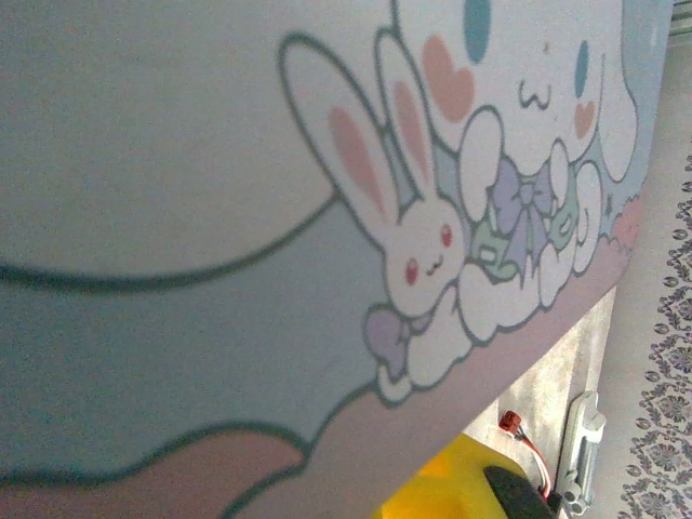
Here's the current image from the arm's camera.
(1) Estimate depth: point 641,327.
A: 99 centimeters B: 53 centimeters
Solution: B
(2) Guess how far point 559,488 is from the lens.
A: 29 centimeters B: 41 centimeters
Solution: B
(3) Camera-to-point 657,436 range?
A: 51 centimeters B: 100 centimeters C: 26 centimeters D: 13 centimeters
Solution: A
